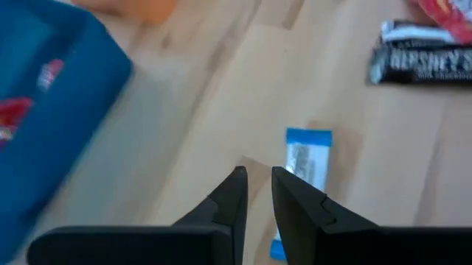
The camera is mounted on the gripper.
Query: my fingertips and the blue-and-white candy @ [308, 158]: how far apart? In metres, please. No need to be exact.
Result: 0.08 m
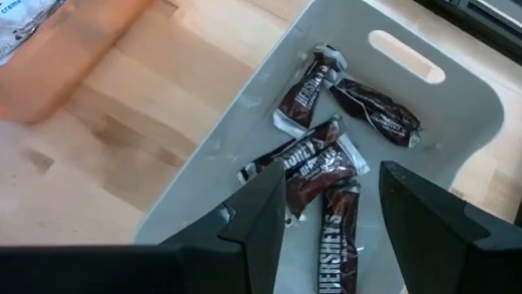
Query: my fingertips and the grey tray @ [462, 125]: how far apart? In metres, please. No need to be exact.
Result: 0.15 m
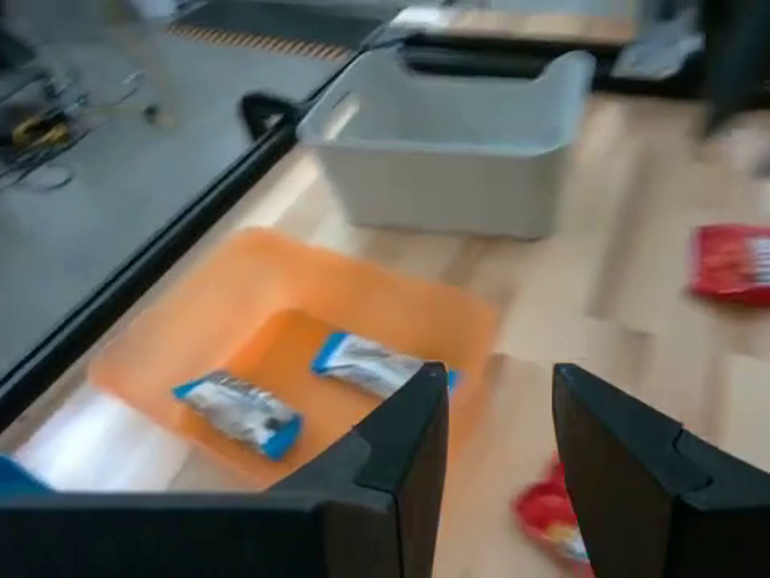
Query: my fingertips and the orange tray @ [283, 347]: how far apart? In metres, please. No need to be exact.
Result: 0.26 m
